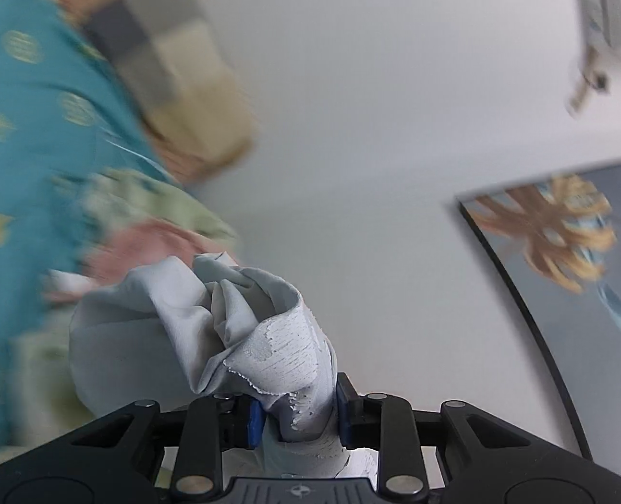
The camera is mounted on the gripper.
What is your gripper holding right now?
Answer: A crumpled piece of white fabric.
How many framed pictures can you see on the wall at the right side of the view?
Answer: There is one framed picture on the wall.
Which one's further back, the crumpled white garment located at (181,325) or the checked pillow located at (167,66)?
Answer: The checked pillow
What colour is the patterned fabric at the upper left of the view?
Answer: It is teal blue with yellowish motifs.
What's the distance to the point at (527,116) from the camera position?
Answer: 1096 millimetres
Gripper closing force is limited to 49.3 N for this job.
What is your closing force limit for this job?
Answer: 49.3 N
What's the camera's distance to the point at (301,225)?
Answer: 1141 millimetres
